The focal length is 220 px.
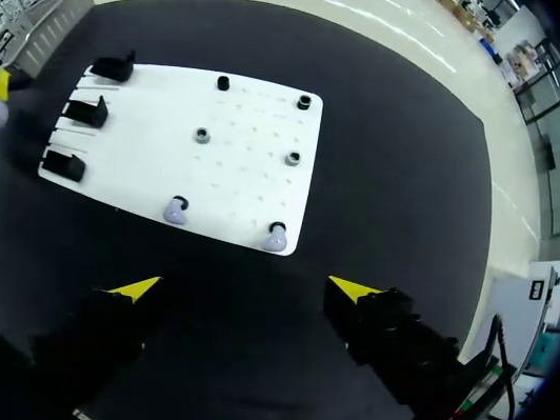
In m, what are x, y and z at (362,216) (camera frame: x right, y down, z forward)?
(0.079, 0.006, 0.202)

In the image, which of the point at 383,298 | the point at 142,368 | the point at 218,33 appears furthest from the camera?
the point at 218,33

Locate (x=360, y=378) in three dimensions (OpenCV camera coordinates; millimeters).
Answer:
(95, 184, 182)

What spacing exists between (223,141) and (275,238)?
0.311ft

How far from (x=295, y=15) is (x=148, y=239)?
34.2 centimetres

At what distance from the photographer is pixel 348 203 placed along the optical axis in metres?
0.200

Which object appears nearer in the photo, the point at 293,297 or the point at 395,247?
the point at 293,297

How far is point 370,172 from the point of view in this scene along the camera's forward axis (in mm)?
210

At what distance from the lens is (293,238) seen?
186mm

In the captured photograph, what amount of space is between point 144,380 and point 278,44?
400mm

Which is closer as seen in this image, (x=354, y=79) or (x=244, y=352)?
(x=244, y=352)

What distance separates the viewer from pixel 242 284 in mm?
174

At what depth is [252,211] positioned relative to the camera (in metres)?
0.182

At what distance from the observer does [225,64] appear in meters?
0.197

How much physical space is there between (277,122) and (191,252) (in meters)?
0.138

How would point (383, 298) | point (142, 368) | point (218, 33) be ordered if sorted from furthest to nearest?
point (218, 33) → point (142, 368) → point (383, 298)

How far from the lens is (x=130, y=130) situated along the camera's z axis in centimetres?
16.8

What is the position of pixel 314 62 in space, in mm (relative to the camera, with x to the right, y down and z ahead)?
(45, -171, 218)

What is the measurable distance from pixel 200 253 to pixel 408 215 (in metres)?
0.211

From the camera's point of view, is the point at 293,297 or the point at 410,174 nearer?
the point at 293,297

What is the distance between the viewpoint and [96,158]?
0.158m

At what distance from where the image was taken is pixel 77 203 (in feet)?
0.494

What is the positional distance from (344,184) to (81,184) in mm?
257
